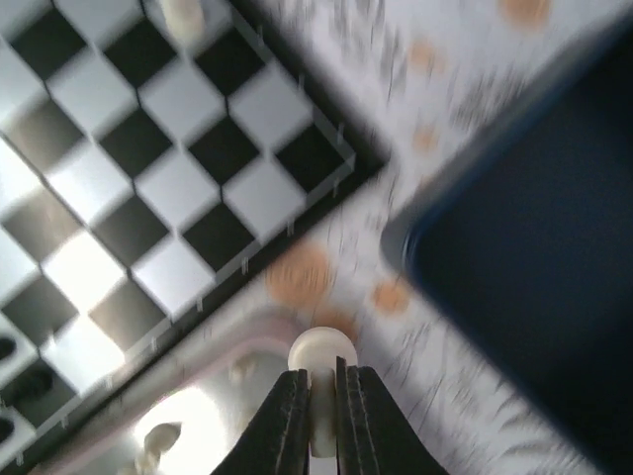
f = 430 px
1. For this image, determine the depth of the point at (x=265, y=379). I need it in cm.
24.4 centimeters
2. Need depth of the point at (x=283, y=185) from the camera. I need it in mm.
225 millimeters
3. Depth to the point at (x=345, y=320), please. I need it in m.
0.249 meters
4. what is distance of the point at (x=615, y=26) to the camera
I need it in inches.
7.4 inches
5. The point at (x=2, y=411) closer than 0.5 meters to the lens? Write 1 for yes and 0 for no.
1
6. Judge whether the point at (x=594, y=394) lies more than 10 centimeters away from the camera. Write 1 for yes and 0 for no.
1
